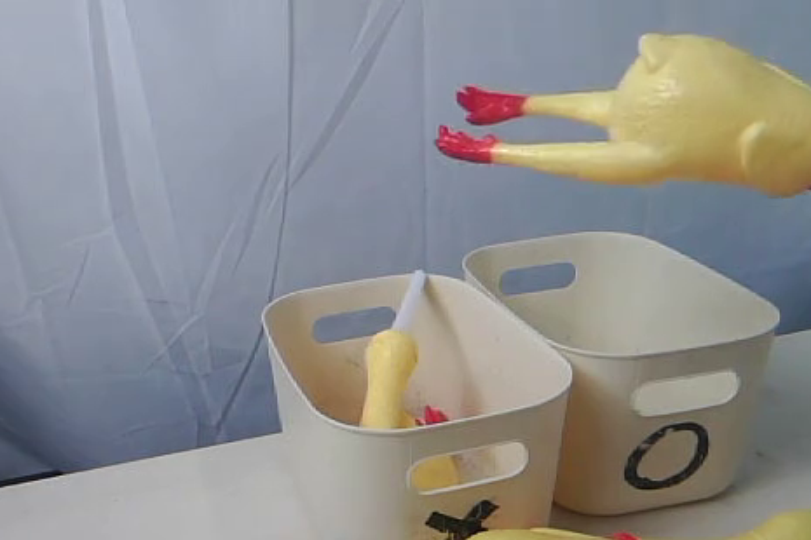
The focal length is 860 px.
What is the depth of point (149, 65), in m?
0.748
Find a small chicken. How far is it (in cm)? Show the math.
Location: (700, 112)
Opposite edges: (648, 183), (660, 35)
Span in the image = √((660 − 648)² + (183 − 35)²) = 148 px
Physical span ≈ 7.1 cm
Distance from the camera = focal length × physical span ÷ span in the image = 860 × 7.1 ÷ 148 = 41.3 cm
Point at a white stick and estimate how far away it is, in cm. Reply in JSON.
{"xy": [402, 323], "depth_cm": 70.4}
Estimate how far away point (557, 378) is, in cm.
57.7
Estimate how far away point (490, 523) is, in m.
0.561
